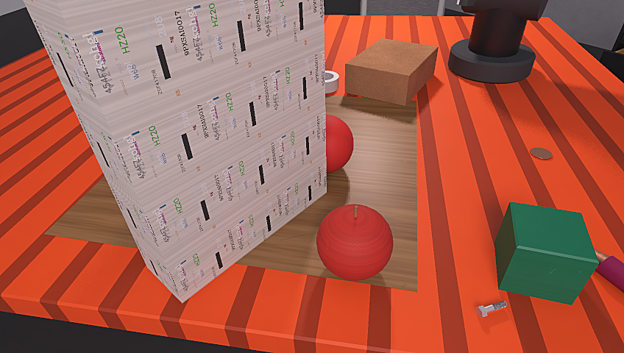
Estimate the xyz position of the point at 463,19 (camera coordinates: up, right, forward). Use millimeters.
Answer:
(378, 366, 910)

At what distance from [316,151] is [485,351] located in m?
0.21

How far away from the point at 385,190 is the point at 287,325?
0.19 m

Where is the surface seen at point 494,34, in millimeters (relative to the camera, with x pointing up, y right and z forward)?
(225, 289, 599)

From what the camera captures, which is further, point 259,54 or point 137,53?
point 259,54

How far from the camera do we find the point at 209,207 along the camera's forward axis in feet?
0.95

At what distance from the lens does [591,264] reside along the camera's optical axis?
26.7cm

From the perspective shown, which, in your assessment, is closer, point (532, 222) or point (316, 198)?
point (532, 222)

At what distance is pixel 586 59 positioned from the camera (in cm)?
68.6

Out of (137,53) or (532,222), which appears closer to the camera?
(137,53)

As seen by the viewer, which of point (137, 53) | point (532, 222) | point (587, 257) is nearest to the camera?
point (137, 53)

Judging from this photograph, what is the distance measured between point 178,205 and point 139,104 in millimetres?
79

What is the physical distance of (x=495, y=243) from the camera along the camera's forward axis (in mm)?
343

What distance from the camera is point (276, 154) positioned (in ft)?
1.07

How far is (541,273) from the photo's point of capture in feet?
0.94

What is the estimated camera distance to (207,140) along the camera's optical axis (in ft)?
0.86

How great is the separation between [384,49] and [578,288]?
1.503ft

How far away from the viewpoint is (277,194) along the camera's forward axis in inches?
13.72

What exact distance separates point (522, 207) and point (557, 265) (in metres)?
0.05

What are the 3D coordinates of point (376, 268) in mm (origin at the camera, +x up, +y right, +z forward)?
(-71, 50, 295)

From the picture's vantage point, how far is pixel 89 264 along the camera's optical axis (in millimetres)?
347

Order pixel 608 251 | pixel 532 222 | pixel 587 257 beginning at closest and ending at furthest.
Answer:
pixel 587 257 → pixel 532 222 → pixel 608 251

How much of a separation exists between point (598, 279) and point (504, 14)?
0.43 m
